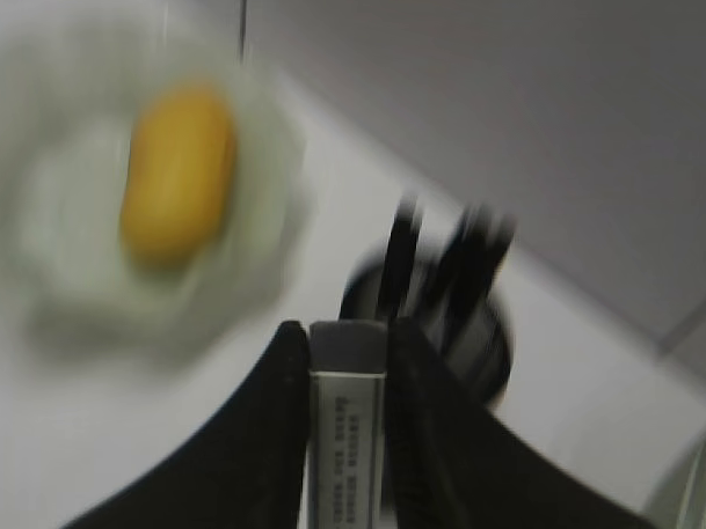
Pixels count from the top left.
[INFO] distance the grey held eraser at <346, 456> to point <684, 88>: 28 cm
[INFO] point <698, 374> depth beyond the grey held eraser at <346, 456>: 30 cm
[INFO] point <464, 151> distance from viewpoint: 39 cm
